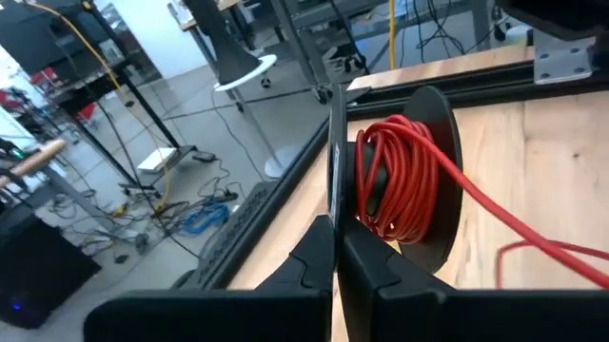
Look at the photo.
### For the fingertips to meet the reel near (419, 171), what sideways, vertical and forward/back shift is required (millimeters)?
Right 29 mm, up 20 mm, forward 4 mm

